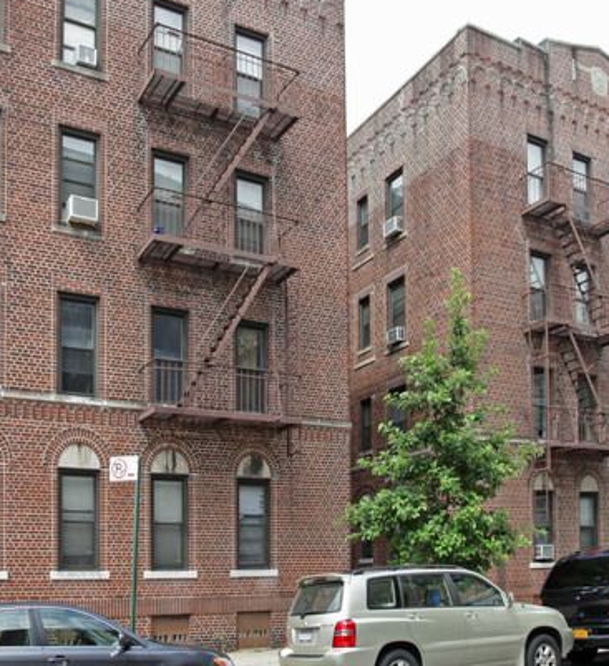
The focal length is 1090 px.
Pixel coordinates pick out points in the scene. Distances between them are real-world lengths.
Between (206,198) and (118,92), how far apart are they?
99.1 inches

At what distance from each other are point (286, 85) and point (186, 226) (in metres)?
3.88

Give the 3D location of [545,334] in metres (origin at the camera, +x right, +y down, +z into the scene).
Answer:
(5.48, 0.02, 25.02)

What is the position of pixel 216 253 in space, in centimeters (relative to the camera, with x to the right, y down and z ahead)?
(-160, -145, 1969)

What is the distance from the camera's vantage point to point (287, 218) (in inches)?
831

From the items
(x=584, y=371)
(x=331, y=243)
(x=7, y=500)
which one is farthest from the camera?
(x=584, y=371)

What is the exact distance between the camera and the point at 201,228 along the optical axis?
789 inches

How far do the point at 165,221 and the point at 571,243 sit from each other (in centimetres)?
1136

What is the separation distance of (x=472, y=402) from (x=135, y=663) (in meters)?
14.2

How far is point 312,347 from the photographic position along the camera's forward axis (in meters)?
21.3

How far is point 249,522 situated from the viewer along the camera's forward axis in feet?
65.7

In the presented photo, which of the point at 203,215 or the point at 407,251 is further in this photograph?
the point at 407,251

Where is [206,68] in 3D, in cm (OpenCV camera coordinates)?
(-189, -510, 2068)

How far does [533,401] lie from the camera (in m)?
25.4

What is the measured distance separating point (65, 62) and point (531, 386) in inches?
509

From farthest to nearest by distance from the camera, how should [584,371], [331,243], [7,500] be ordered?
[584,371]
[331,243]
[7,500]

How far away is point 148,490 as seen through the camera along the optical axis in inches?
744

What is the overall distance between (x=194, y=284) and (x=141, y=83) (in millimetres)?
3846

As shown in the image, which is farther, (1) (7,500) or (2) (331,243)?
(2) (331,243)

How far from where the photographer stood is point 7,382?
57.8ft

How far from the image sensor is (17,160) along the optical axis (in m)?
18.2

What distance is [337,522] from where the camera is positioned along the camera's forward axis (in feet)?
65.6
